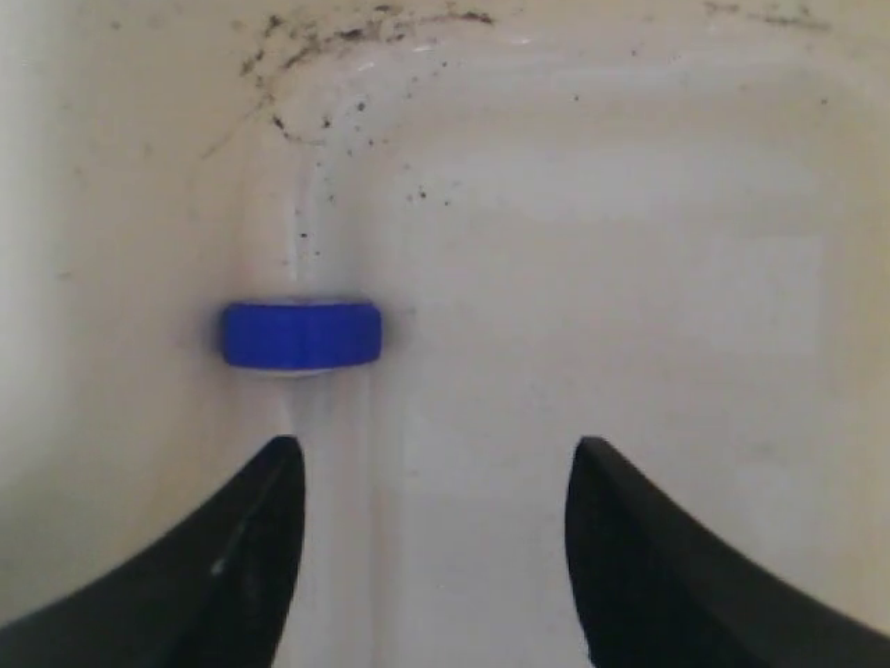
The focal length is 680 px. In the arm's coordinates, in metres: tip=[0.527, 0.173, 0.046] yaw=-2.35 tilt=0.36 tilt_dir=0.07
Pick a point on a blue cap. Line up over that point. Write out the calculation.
Blue cap: at (285, 337)
Where the gripper would land: (480, 431)
Error right in the image ≈ -0.037 m
Error up in the image ≈ 0.022 m
Image right, in the arm's axes = (cos(yaw), sin(yaw)) = (cos(-2.35), sin(-2.35)) = (-0.703, -0.711)
Image up, in the arm's axes = (-sin(yaw), cos(yaw)) = (0.711, -0.703)
Move = error right × image right + error up × image up = -0.037 × (-0.703, -0.711) + 0.022 × (0.711, -0.703) = (0.042, 0.011) m
Target = tip + move = (0.527, 0.173) + (0.042, 0.011) = (0.569, 0.184) m
Distance to move = √(0.042² + 0.011²) = 0.043 m
Lined up to begin with (within 0.02 m)? 0.043 ≥ 0.02, so no
